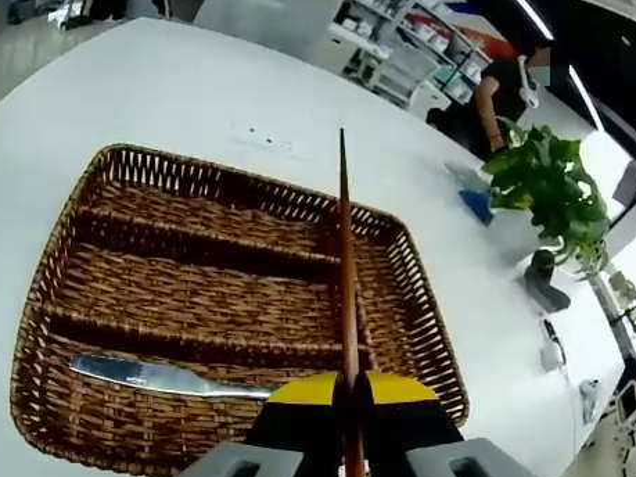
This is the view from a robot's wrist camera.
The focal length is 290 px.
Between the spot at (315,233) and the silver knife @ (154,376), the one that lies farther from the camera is the spot at (315,233).
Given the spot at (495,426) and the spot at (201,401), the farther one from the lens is the spot at (495,426).
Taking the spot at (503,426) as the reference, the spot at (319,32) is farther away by 571 millimetres.
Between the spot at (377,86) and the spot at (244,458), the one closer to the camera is the spot at (244,458).
